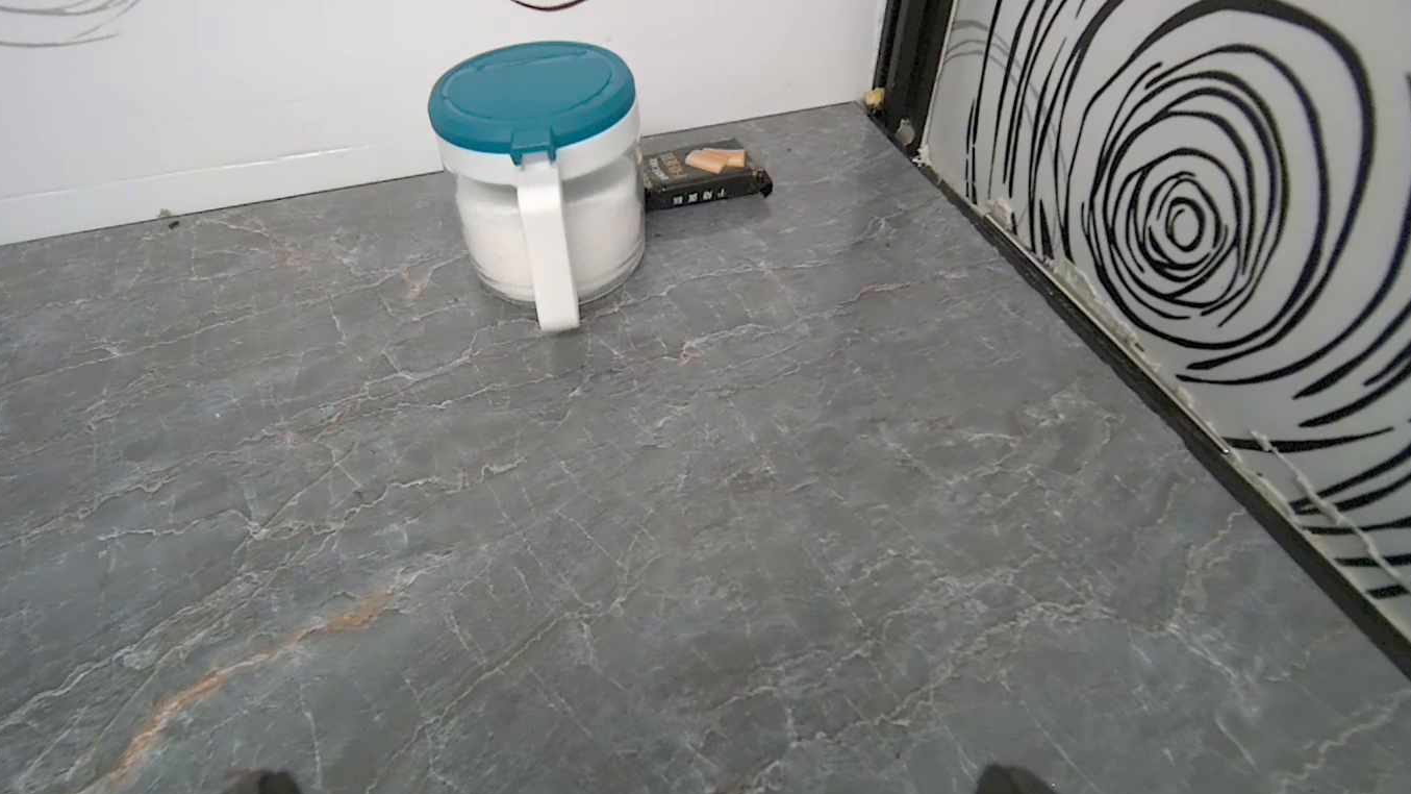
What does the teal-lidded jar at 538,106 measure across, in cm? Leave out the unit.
7.7
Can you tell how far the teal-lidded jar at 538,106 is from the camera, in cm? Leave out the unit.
27.0
